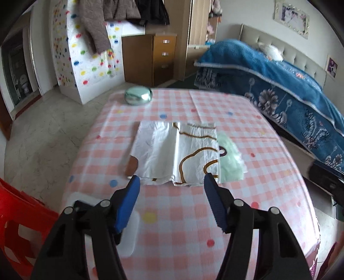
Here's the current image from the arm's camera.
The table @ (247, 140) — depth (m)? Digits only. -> 0.231
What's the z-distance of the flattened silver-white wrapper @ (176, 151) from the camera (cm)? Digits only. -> 19.0
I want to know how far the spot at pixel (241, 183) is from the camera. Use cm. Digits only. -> 16.6
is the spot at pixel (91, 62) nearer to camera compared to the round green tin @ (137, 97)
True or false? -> false
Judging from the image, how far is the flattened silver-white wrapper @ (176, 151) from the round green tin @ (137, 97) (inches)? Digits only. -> 6.6
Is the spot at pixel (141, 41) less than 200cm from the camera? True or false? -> true
